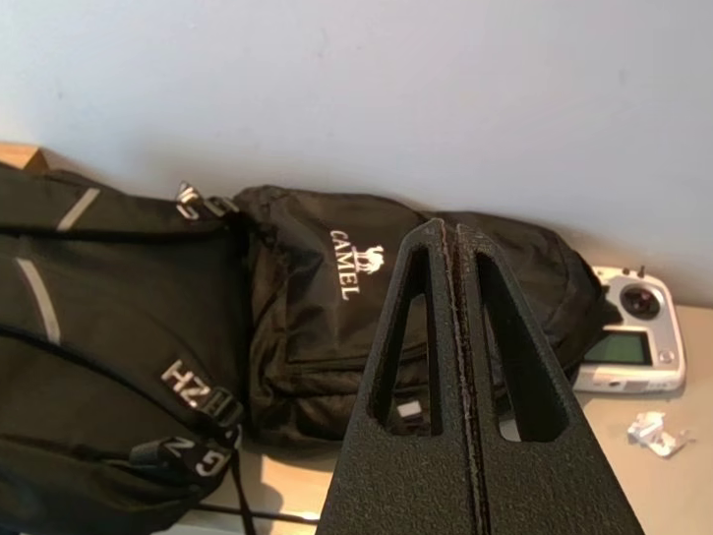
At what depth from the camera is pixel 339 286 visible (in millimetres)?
669

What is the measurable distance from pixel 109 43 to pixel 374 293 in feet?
1.252

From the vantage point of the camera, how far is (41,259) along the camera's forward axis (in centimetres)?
55.6

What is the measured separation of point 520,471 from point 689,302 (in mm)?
842

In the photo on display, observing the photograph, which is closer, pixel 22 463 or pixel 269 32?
pixel 22 463

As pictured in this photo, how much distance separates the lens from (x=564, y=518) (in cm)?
7.7

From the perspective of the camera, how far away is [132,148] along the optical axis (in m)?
0.790

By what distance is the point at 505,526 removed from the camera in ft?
0.251

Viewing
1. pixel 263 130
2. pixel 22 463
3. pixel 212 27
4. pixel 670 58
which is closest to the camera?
pixel 22 463

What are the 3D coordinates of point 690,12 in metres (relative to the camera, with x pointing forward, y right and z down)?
(0.548, 0.298, -0.227)

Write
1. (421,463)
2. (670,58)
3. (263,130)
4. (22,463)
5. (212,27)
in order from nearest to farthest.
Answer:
1. (421,463)
2. (22,463)
3. (670,58)
4. (212,27)
5. (263,130)

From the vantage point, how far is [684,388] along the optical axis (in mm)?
722

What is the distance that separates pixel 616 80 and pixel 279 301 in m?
0.412

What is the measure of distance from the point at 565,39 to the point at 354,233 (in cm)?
29.1

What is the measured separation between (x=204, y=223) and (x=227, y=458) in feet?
0.855

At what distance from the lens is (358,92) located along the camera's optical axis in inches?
26.56

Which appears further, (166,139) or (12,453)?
(166,139)

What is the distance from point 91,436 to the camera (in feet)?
1.675

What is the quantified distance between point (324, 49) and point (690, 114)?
14.72 inches

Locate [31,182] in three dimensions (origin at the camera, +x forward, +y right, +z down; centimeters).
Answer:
(62.7, -30.7, -8.1)

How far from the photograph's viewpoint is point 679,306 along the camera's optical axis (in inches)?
31.82

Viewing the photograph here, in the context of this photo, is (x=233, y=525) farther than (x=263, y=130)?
No

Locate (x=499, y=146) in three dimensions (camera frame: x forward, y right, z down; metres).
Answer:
(0.690, 0.156, -0.132)
